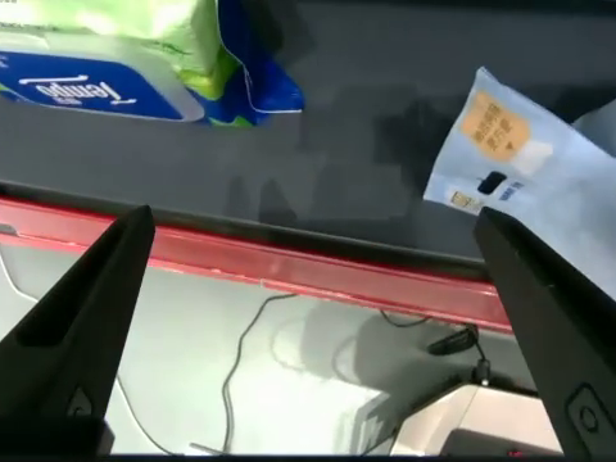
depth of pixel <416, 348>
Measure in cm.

106.4 cm

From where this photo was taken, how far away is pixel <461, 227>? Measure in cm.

21.2 cm

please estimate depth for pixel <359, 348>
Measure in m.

1.082 m

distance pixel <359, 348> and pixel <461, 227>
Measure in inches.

36.3 in

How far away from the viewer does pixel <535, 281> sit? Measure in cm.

9.6 cm

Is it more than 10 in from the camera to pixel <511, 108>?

nope

